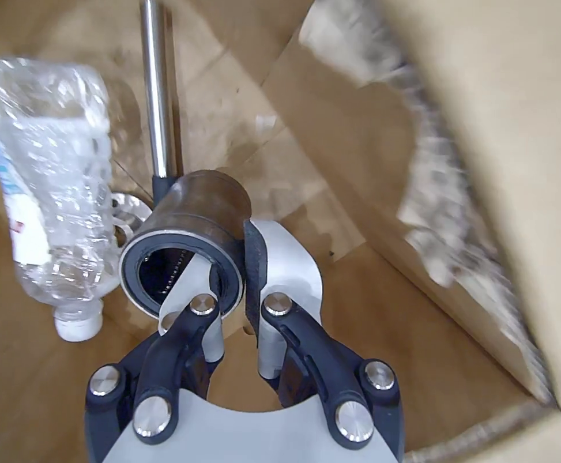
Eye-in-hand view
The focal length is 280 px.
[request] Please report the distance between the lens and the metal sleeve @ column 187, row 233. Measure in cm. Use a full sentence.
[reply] In this image, the depth of the metal sleeve @ column 187, row 233 is roughly 10.4 cm.
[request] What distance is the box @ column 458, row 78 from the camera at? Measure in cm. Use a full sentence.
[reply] Measured from the camera, the box @ column 458, row 78 is 4.6 cm away.
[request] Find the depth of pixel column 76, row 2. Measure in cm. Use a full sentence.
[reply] The range from the camera to pixel column 76, row 2 is 14.7 cm.
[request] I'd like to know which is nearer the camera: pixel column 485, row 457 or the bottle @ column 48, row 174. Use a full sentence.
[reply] Checking pixel column 485, row 457 against the bottle @ column 48, row 174, the one with less depth is pixel column 485, row 457.
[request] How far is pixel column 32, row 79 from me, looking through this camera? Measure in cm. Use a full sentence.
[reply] The estimated depth of pixel column 32, row 79 from the camera is 12.0 cm.
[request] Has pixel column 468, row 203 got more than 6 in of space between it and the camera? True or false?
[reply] False.
